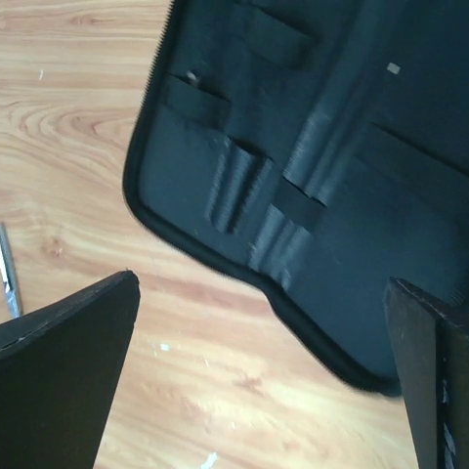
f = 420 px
lateral gap from the gripper to the black zippered case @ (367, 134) (meters; count right as positive): 0.051
